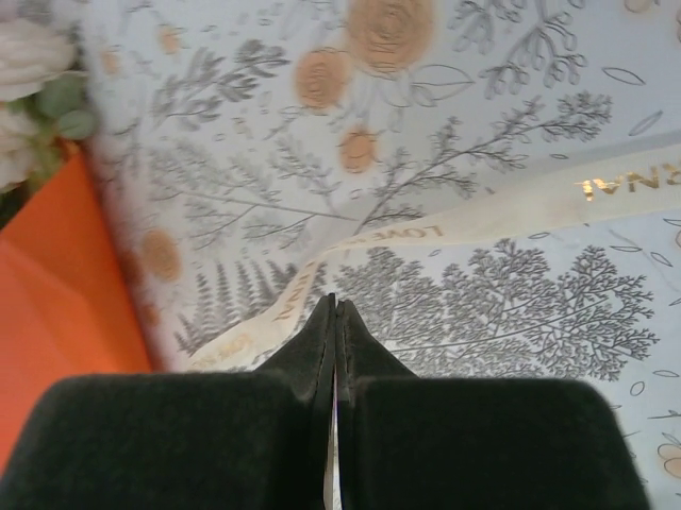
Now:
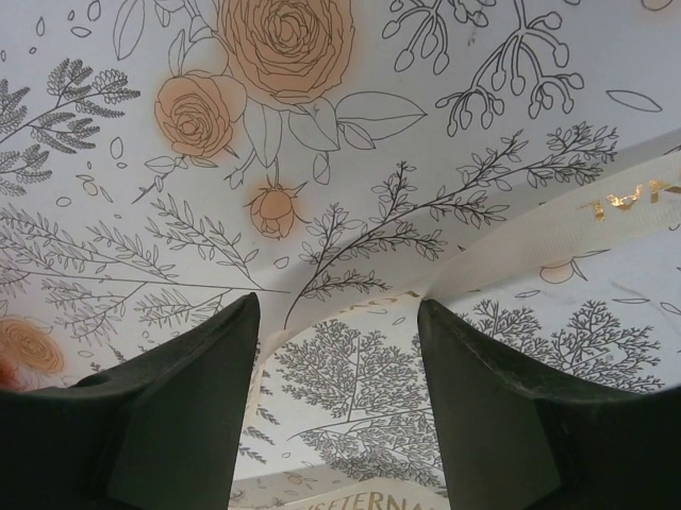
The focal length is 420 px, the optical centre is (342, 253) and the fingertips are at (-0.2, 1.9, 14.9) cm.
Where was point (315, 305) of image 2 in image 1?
[373, 232]
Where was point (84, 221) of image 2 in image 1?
[228, 153]
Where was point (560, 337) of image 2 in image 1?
[565, 280]
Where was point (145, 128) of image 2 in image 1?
[286, 85]
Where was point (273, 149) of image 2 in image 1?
[366, 104]
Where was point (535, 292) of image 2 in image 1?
[545, 234]
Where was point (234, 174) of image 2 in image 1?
[337, 122]
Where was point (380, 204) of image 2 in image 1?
[433, 149]
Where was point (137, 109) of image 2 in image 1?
[285, 73]
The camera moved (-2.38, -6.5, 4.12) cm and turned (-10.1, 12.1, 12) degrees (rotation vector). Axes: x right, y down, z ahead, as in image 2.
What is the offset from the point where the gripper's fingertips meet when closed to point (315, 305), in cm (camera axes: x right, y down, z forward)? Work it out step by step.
Match in image 1: (373, 232)
Lens distortion: small
Corrected for the turn = (373, 232) rotated by (10.1, -12.1, -12) degrees = (271, 159)
Parallax in y = 159 − 305 = -146 px
Pixels from centre = 159 − 253 = -94 px
Depth = (focal length × move down − pixels from centre × move ahead) / parallax = (420 × (-6.5) − (-94) × 4.12) / (-146) = (-2730 − (-387.28)) / (-146) = -2342.72 / (-146) = 16.0 cm
Right of the camera = (x − centre x) × depth / focal length = (315 − 342) × 16.0 / 420 = -1.0 cm
Down from the camera = (y − centre y) × depth / focal length = (305 − 253) × 16.0 / 420 = 2.0 cm
From the fingertips = (right, down, depth) − fingertips = (-1.0, 2.0, 16.0) − (-0.2, 1.9, 14.9) = (-0.8, 0.1, 1.1) cm
Between the fingers? maybe
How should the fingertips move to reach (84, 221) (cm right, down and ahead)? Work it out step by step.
Match in image 1: (228, 153)
Lens distortion: small
Corrected for the turn = (228, 153) rotated by (10.1, -12.1, -12) degrees = (85, 98)
Parallax in y = 98 − 221 = -123 px
Pixels from centre = 98 − 253 = -155 px
Depth = (focal length × move down − pixels from centre × move ahead) / parallax = (420 × (-6.5) − (-155) × 4.12) / (-123) = (-2730 − (-638.6)) / (-123) = -2091.4 / (-123) = 17.0 cm
Right of the camera ≈ -10.6 cm
Down from the camera ≈ -1.3 cm
From the fingertips = (right, down, depth) − fingertips = (-10.6, -1.3, 17.0) − (-0.2, 1.9, 14.9) = (-10.4, -3.2, 2.1) cm
Between the fingers? no
